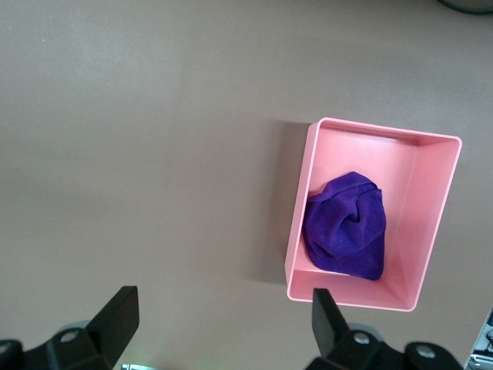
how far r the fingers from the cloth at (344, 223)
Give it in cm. 44.6 cm.
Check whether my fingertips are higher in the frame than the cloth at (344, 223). No.
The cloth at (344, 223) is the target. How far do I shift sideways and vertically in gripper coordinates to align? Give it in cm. 19.7 cm to the right, 5.7 cm down.
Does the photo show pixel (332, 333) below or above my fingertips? Below.
